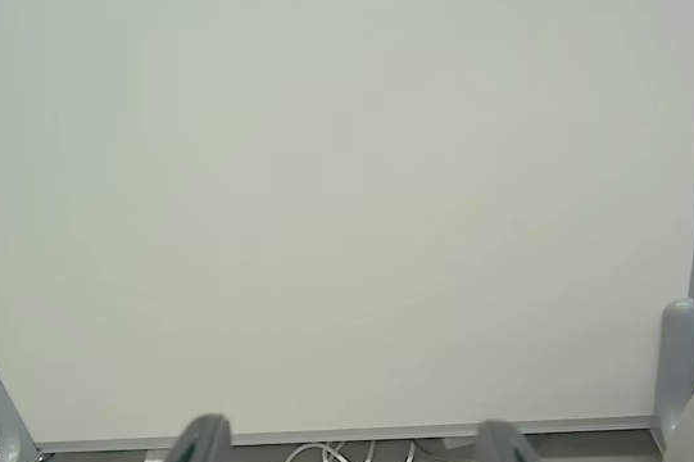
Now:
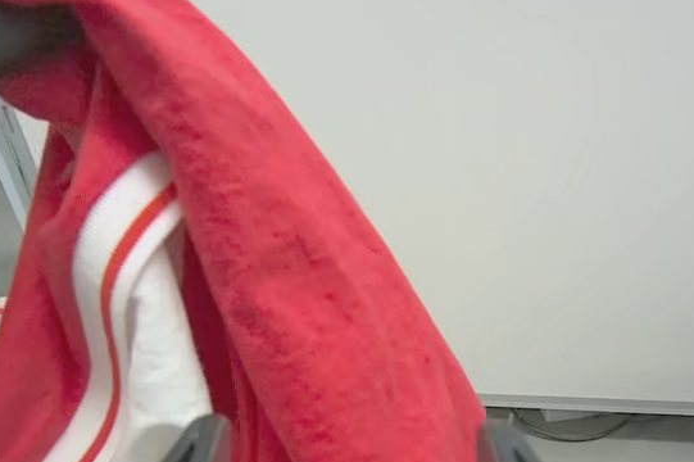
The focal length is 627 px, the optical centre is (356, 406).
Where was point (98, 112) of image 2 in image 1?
moved
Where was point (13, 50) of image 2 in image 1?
moved
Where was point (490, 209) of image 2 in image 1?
[367, 252]
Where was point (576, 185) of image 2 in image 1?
[443, 225]
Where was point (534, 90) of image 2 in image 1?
[394, 140]
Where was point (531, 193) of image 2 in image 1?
[403, 235]
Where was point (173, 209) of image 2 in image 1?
moved
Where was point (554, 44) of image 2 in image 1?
[407, 97]
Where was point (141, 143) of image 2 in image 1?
moved
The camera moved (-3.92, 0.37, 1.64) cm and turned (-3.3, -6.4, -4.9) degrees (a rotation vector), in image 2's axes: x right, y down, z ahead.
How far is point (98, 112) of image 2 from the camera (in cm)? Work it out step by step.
Match in image 1: it moved, so can't triangulate
Depth ≈ 12.9 cm
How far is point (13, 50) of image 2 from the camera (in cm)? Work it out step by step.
Match in image 1: it moved, so can't triangulate
Depth ≈ 12.5 cm
